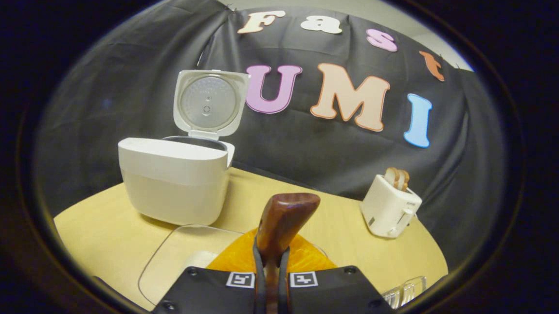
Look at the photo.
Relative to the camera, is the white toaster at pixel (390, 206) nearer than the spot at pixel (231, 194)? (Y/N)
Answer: Y
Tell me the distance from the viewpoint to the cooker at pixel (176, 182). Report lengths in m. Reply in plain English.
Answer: Looking through the camera, the cooker at pixel (176, 182) is about 0.212 m away.
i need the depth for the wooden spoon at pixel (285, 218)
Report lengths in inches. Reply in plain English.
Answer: The camera is separated from the wooden spoon at pixel (285, 218) by 3.1 in.
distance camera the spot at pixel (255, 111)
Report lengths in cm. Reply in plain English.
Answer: The spot at pixel (255, 111) is at a depth of 74.8 cm.
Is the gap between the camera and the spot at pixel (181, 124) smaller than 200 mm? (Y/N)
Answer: N
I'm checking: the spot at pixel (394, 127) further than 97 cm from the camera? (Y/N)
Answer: N
